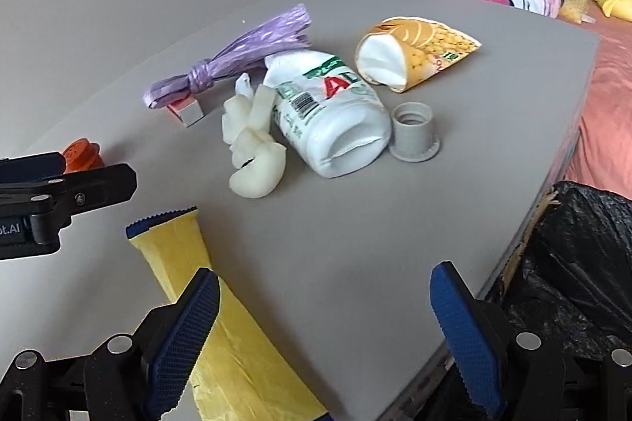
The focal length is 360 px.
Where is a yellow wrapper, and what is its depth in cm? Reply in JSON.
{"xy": [255, 408], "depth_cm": 11.1}
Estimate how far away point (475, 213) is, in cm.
17.5
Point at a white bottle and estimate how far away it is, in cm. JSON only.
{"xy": [329, 114], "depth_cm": 18.8}
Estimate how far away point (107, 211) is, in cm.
23.0
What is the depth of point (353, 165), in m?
0.207
